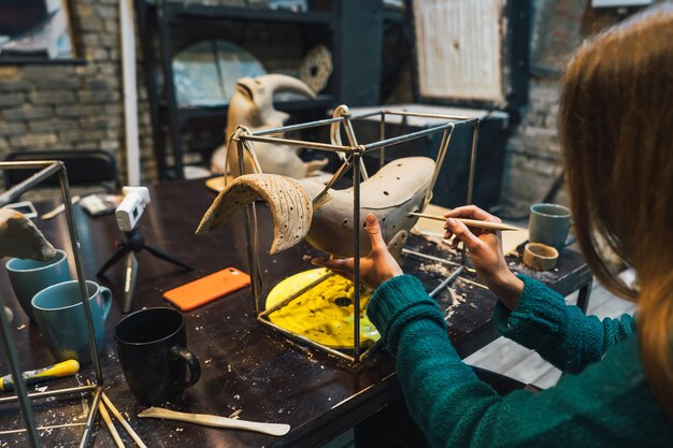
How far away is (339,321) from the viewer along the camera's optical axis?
29.5 inches

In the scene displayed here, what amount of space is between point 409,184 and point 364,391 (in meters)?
0.34

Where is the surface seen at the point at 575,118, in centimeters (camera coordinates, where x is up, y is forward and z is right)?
(11, 47, 25)

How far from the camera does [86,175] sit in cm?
189

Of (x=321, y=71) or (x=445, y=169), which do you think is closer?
(x=445, y=169)

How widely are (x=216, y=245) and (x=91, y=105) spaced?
1945 millimetres

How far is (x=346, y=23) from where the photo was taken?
9.55ft

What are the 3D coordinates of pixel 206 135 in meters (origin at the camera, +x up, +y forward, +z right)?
(0.57, 2.97, -0.83)

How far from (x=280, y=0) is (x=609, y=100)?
2.86 metres

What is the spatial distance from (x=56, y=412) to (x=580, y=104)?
2.36 ft

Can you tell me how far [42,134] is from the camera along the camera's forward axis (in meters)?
2.48

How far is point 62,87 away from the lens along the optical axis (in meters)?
2.46

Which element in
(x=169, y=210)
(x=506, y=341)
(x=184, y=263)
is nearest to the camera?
(x=184, y=263)

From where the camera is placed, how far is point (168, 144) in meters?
2.82

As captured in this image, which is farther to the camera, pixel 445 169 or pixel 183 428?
pixel 445 169

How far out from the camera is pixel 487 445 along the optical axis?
474 mm

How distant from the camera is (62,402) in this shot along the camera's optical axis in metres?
0.61

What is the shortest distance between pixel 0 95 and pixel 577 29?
3.01 m

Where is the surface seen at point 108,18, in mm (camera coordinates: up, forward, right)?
(1104, 2484, -1228)

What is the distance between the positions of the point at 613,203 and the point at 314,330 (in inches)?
17.8

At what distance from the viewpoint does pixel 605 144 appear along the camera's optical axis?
1.51ft

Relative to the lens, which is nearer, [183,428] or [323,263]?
[183,428]

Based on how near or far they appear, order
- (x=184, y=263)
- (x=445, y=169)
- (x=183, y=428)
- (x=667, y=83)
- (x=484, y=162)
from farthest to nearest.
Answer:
(x=484, y=162) > (x=445, y=169) > (x=184, y=263) > (x=183, y=428) > (x=667, y=83)
